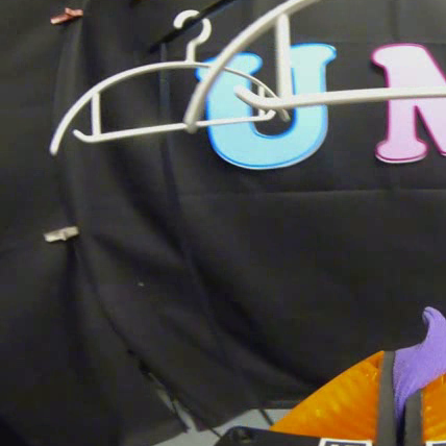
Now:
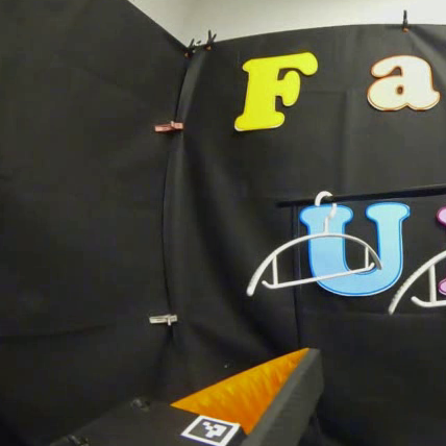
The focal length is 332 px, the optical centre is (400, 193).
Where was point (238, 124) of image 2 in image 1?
out of view
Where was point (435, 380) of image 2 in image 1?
[380, 288]
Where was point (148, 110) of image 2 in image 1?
[45, 5]
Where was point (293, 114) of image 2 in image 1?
out of view
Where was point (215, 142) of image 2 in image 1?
[115, 21]
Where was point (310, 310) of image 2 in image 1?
[216, 195]
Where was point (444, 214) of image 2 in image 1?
[382, 54]
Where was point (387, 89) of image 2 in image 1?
out of view
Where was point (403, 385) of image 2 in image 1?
[341, 294]
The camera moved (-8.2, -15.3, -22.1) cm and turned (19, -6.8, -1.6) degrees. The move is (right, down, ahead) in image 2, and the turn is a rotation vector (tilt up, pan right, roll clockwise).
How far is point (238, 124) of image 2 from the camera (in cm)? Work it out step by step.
In image 1: out of view, so can't triangulate
Estimated depth ≈ 99.2 cm
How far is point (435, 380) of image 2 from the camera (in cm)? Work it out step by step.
In image 1: (380, 288)
Lens distortion: too large to triangulate
Estimated depth ≈ 87.2 cm
